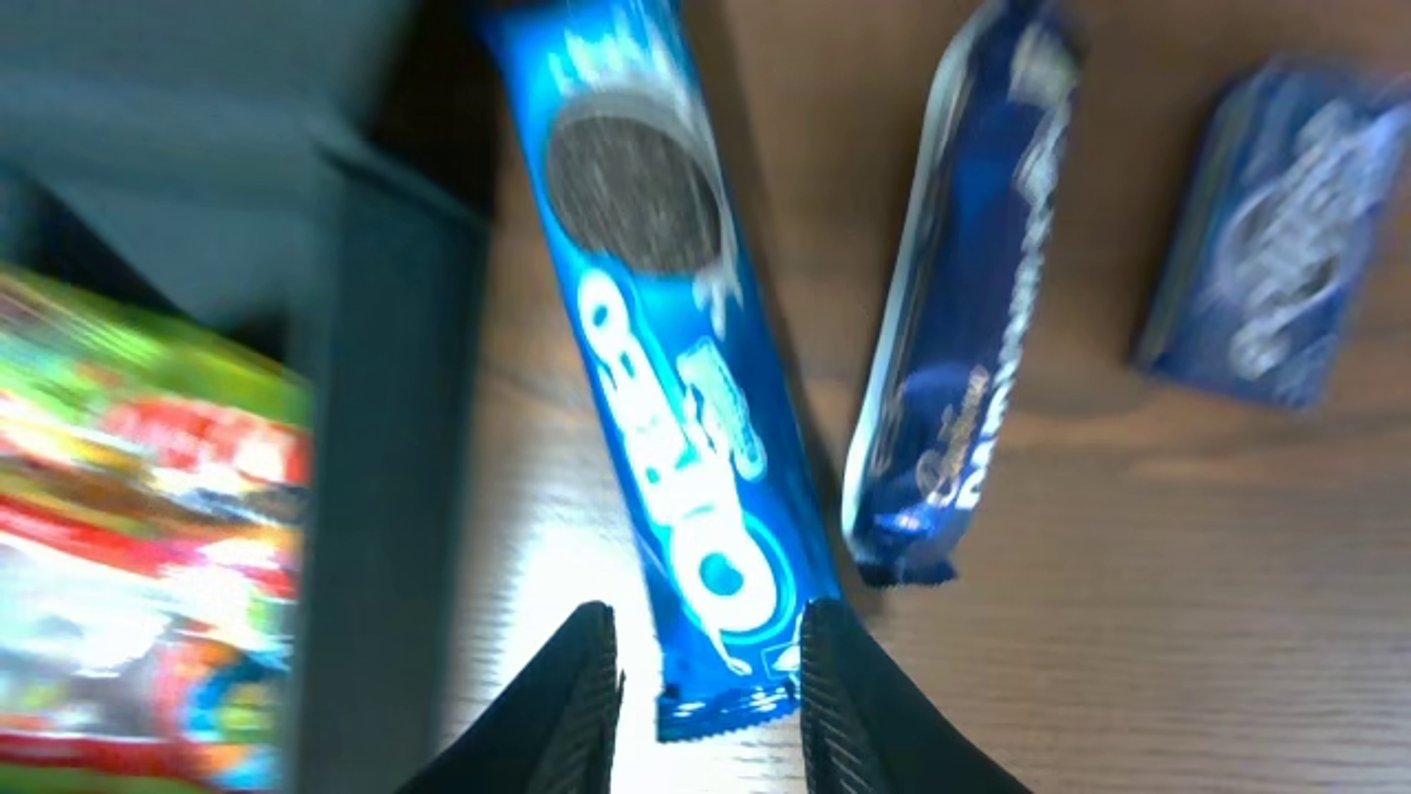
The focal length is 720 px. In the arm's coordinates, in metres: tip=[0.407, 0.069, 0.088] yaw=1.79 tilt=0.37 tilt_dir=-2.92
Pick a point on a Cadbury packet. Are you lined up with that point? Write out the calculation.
Cadbury packet: pixel (658, 285)
Spot straight below the gripper: (700, 531)
Error right in the image ≈ -0.009 m
Error up in the image ≈ 0.054 m
Image right, in the arm's axes = (cos(yaw), sin(yaw)) = (cos(1.79), sin(1.79)) = (-0.217, 0.976)
Image up, in the arm's axes = (-sin(yaw), cos(yaw)) = (-0.976, -0.217)
Move = error right * image right + error up * image up = -0.009 * (-0.217, 0.976) + 0.054 * (-0.976, -0.217) = (-0.051, -0.021) m
Target = tip + move = (0.407, 0.069) + (-0.051, -0.021) = (0.356, 0.048) m
Distance to move = sqrt((-0.051)^2 + (-0.021)^2) = 0.055 m
Lined up (within 0.02 m)? 0.055 >= 0.02, so no
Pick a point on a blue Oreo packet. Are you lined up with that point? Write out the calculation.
Blue Oreo packet: pixel (962, 296)
Spot straight below the gripper: (700, 531)
Error right in the image ≈ 0.062 m
Error up in the image ≈ 0.054 m
Image right, in the arm's axes = (cos(yaw), sin(yaw)) = (cos(1.79), sin(1.79)) = (-0.217, 0.976)
Image up, in the arm's axes = (-sin(yaw), cos(yaw)) = (-0.976, -0.217)
Move = error right * image right + error up * image up = 0.062 * (-0.217, 0.976) + 0.054 * (-0.976, -0.217) = (-0.066, 0.049) m
Target = tip + move = (0.407, 0.069) + (-0.066, 0.049) = (0.341, 0.118) m
Distance to move = sqrt((-0.066)^2 + 0.049^2) = 0.082 m
Lined up (within 0.02 m)? 0.082 >= 0.02, so no
